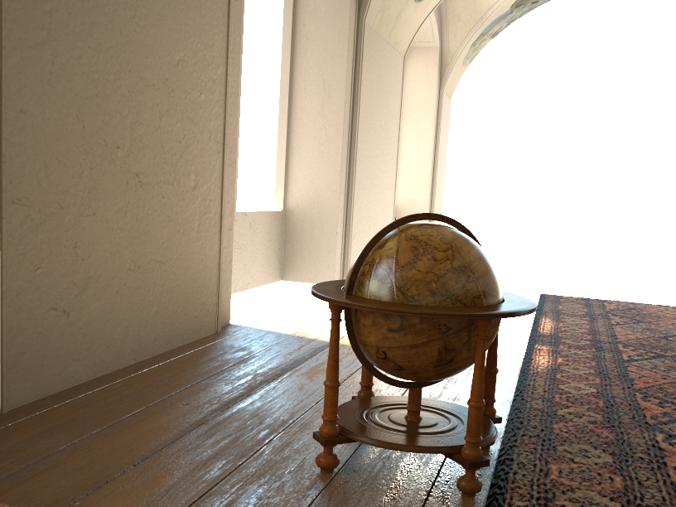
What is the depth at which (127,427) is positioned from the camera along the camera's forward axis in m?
4.52

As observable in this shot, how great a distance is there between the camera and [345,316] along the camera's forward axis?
13.0 ft

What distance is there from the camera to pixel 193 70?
6.70 metres

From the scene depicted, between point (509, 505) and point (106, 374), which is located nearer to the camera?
point (509, 505)

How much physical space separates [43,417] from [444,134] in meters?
16.8

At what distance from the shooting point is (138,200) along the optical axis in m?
6.00

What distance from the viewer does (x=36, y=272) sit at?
16.1 ft

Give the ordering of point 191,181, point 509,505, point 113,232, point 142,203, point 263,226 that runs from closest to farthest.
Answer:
1. point 509,505
2. point 113,232
3. point 142,203
4. point 191,181
5. point 263,226

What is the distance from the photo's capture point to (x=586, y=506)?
3652 millimetres

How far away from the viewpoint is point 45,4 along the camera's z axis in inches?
189

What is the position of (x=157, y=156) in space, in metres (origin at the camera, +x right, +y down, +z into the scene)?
(-1.51, -0.82, 6.23)

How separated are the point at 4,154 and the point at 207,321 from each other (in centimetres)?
317

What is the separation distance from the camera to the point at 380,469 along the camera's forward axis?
4.07 meters

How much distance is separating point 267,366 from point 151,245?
1.42m

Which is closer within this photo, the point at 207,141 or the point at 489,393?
the point at 489,393

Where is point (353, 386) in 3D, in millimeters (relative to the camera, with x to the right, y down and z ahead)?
(122, 1057, 5794)

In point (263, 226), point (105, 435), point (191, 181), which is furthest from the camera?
point (263, 226)

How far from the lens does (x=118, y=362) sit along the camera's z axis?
5.89 metres

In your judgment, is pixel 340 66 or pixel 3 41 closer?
pixel 3 41

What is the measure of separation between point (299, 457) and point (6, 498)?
154cm

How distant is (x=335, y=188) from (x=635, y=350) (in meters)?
5.45

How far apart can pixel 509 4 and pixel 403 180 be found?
500 cm

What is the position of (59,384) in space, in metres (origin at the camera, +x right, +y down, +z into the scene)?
(-1.98, 0.93, 5.20)
